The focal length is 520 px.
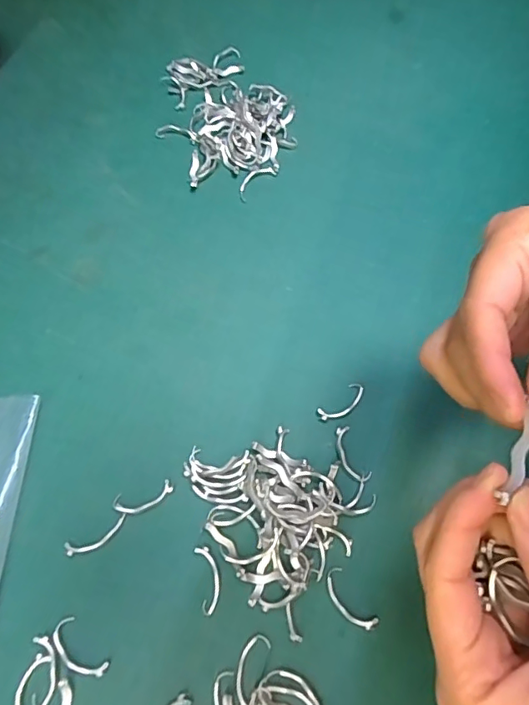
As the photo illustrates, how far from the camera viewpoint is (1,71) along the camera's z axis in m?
0.429

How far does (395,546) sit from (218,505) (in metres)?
0.100

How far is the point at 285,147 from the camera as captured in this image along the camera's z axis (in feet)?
1.304

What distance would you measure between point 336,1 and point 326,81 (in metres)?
0.107

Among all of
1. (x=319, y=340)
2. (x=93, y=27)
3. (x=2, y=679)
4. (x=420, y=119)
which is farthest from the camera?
(x=93, y=27)

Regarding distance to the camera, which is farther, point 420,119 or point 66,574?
point 420,119

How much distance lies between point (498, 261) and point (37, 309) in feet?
0.926

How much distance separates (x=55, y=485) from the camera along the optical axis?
0.300m

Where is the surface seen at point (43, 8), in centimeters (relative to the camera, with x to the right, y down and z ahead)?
(-20.1, -31.4, 46.6)

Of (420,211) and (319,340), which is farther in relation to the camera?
(420,211)

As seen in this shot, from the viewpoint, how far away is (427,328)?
0.335m

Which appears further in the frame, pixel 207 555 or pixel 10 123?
pixel 10 123

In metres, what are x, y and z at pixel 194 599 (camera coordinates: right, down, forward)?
(-0.036, 0.128, 0.276)

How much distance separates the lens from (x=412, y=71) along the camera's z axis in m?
0.439

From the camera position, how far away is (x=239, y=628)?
271 mm

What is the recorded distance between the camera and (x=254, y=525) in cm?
28.7

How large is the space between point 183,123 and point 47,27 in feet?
0.579

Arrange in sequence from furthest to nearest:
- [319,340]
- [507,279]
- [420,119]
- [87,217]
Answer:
1. [420,119]
2. [87,217]
3. [319,340]
4. [507,279]

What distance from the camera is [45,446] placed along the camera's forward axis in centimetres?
30.9

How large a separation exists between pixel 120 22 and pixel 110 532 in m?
0.432

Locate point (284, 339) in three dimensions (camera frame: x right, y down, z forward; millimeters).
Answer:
(13, -8, 333)

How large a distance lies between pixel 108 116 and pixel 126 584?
0.344 meters

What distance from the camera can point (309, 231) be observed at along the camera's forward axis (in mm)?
372
